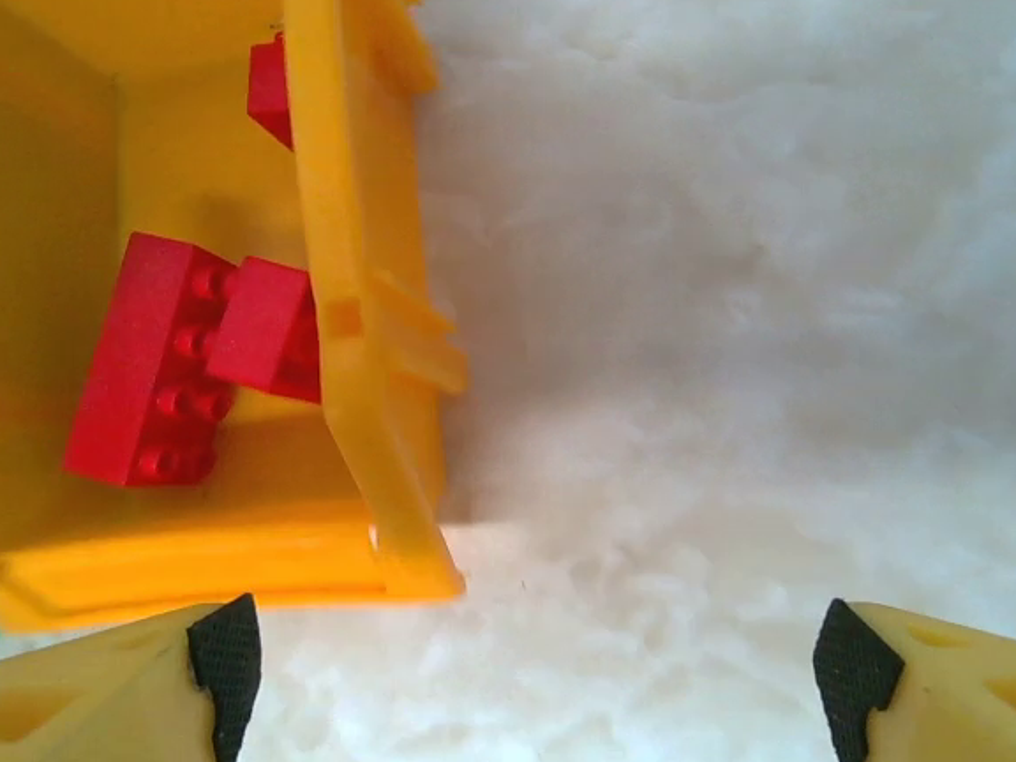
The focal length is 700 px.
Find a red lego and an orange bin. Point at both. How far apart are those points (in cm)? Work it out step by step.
Red lego: at (149, 413), depth ≈ 17.3 cm
Orange bin: at (110, 126), depth ≈ 22.0 cm
Offset across the image ≈ 9.8 cm
Depth offset = 22.0 - 17.3 = 4.7 cm
Total distance = √(offset across the image² + depth offset²) = √(9.8² + 4.7²) = 10.9 cm
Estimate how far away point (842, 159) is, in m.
0.183
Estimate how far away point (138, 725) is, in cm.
6.8
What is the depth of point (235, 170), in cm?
21.4
